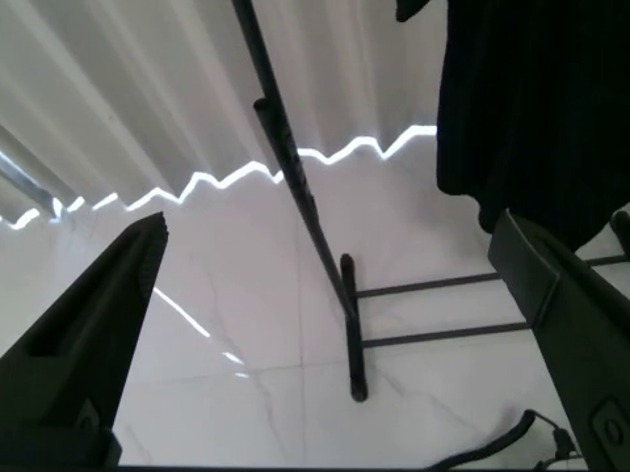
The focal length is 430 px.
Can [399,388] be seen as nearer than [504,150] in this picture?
No

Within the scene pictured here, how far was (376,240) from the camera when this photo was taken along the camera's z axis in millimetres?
1268

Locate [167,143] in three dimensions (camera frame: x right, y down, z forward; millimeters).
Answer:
(-503, -314, 1423)

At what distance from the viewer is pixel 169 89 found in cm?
125.4

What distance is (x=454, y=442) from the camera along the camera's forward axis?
946 millimetres

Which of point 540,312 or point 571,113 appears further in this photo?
point 571,113

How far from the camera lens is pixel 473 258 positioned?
3.862 ft

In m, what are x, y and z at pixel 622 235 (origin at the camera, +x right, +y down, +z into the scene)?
(0.782, -0.002, 1.109)

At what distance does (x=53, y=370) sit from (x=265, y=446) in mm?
992

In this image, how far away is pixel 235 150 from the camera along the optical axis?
147.5 centimetres

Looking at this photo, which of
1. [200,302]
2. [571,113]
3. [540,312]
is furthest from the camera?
[200,302]

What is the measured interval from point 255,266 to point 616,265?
95.7 centimetres

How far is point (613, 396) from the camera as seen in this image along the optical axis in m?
0.14

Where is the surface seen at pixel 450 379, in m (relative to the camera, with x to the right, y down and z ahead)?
(0.321, 0.342, 1.020)

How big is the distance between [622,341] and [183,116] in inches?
53.88

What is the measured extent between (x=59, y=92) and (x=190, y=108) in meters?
0.38

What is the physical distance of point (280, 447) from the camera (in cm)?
99.7

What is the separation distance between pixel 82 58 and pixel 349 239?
0.91m

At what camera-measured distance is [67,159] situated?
4.685 feet

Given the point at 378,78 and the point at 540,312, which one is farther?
the point at 378,78

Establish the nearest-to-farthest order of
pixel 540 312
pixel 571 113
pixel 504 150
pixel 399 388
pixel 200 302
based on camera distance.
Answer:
pixel 540 312 < pixel 571 113 < pixel 504 150 < pixel 399 388 < pixel 200 302

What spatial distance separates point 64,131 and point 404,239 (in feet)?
3.70

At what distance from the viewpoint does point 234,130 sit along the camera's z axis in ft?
4.64
